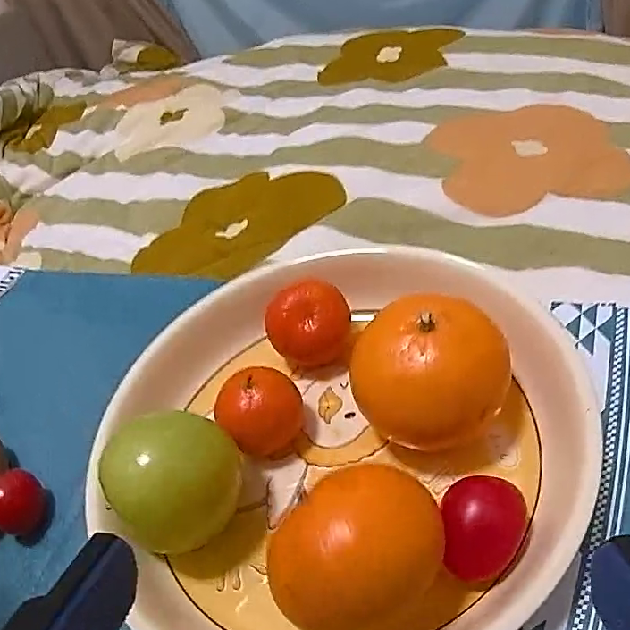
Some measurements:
If this photo were cropped to just its left half, would most of the plate seen at (x=206, y=613) survive the crop? Return JSON. -> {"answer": "yes"}
The orange seen at (x=430, y=367) sits toward which compass direction, east or west, if this photo was taken with the camera level and looking south? Return JSON. -> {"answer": "west"}
Does the part of the plate seen at (x=206, y=613) lie within pixel columns width / 2 to width? Return JSON. -> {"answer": "no"}
